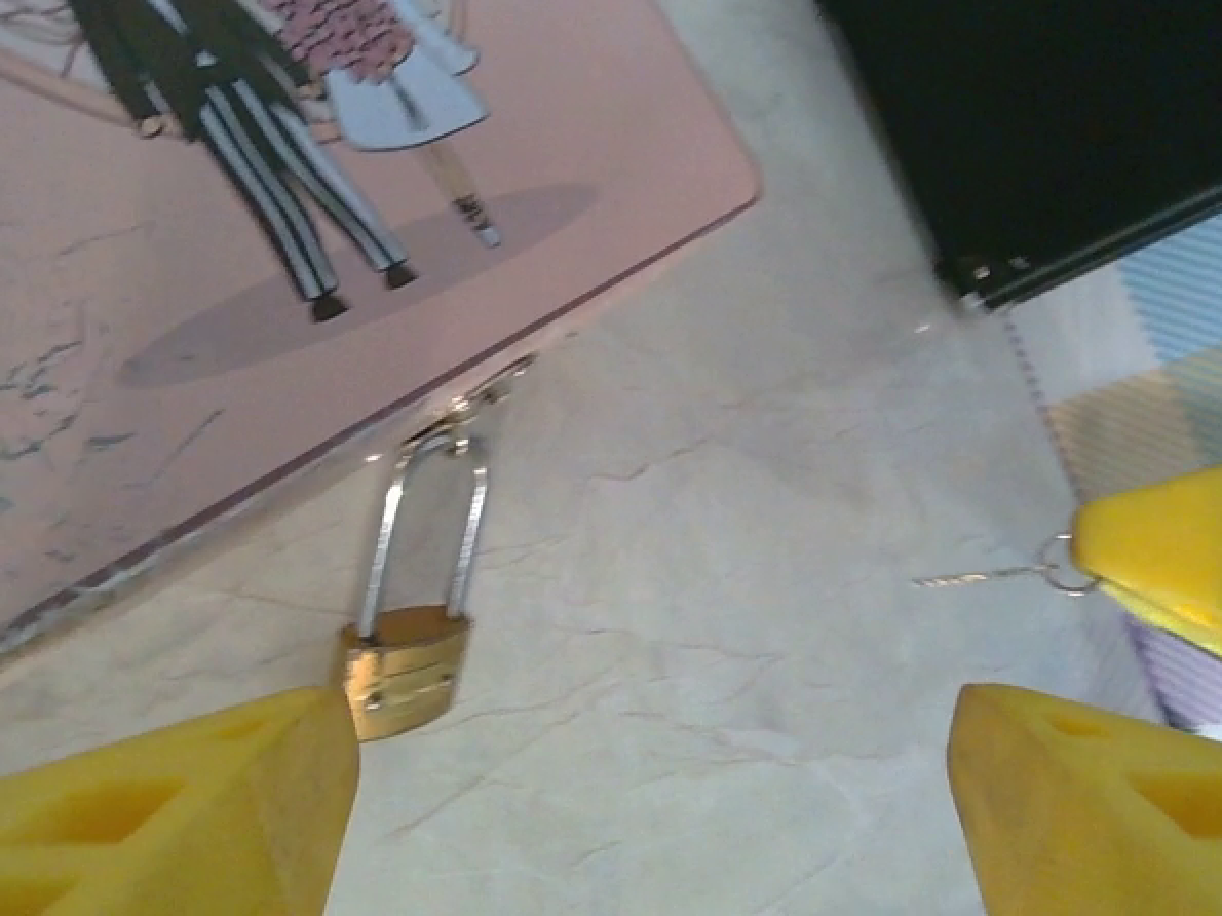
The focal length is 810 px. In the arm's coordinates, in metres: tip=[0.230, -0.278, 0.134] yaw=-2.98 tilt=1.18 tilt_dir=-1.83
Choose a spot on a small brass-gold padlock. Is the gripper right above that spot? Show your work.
Small brass-gold padlock: pixel (399, 658)
Spot straight below the gripper: (254, 813)
Offset right in the image: about 0.014 m
Offset up in the image: about 0.029 m
Image right, in the arm's axes = (cos(yaw), sin(yaw)) = (cos(-2.98), sin(-2.98)) = (-0.987, -0.161)
Image up, in the arm's axes = (-sin(yaw), cos(yaw)) = (0.161, -0.987)
Move = offset right * image right + offset up * image up = 0.014 * (-0.987, -0.161) + 0.029 * (0.161, -0.987) = (-0.009, -0.031) m
Target = tip + move = (0.230, -0.278) + (-0.009, -0.031) = (0.221, -0.309) m
Distance to move = sqrt((-0.009)^2 + (-0.031)^2) = 0.032 m
Lined up (within 0.02 m)? 0.032 >= 0.02, so no
